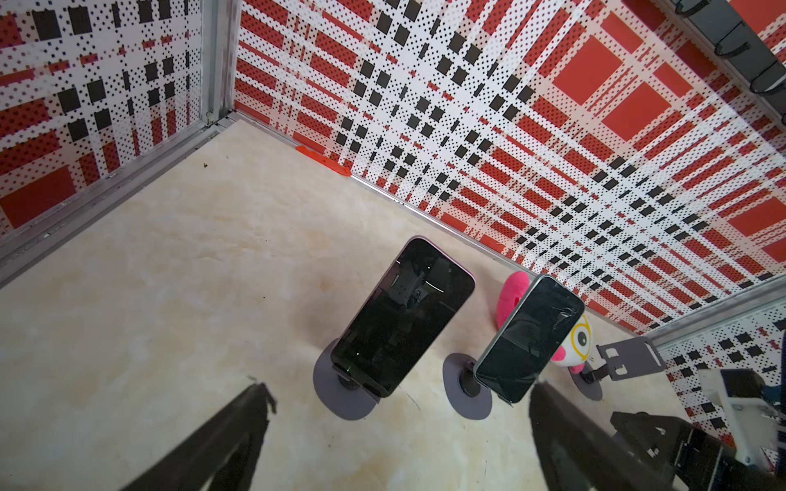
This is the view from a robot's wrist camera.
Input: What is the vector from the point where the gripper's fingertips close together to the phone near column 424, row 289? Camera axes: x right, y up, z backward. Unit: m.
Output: (0.023, 0.013, -0.150)
